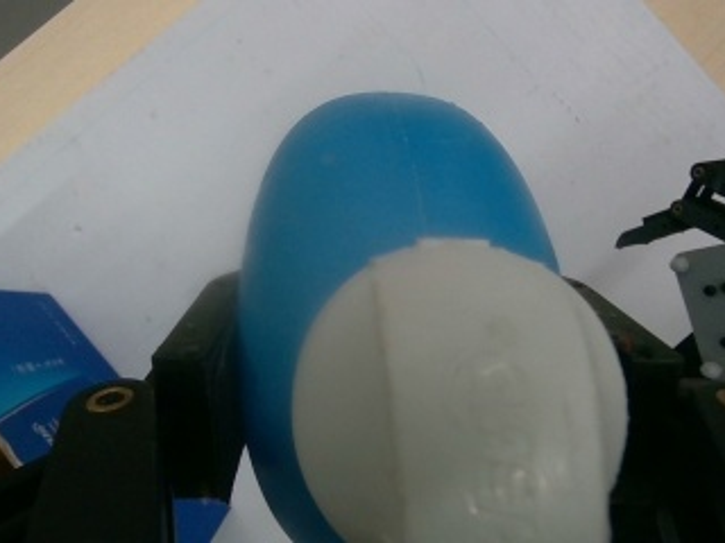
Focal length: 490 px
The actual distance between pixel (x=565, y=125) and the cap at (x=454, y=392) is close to 45 cm.
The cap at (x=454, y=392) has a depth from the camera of 5 cm.
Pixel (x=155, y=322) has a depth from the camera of 42 cm.
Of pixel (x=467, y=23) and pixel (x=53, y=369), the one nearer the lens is pixel (x=53, y=369).
